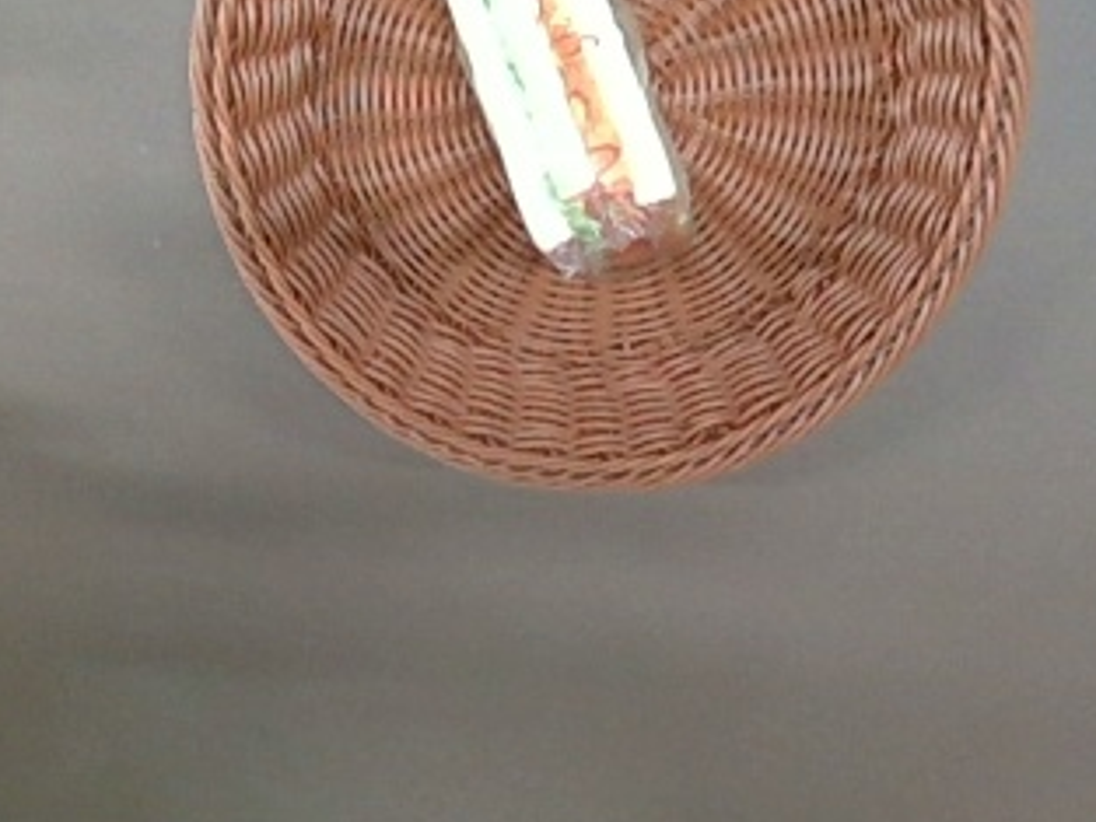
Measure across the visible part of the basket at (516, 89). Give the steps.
Physical size ≈ 29.0 cm
Opposite edges: (194, 89), (1024, 89)
Apparent size = 1024 - 194 = 830 px
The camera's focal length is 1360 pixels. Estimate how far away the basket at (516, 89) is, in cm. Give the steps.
Depth = focal length · physical size / apparent size = 1360 · 29.0 / 830 = 47.5 cm
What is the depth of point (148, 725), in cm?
66.1
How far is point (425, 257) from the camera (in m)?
0.545
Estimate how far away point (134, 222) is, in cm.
55.8
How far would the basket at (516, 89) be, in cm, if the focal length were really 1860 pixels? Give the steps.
Depth = focal length · physical size / apparent size = 1860 · 29.0 / 830 = 65.0 cm
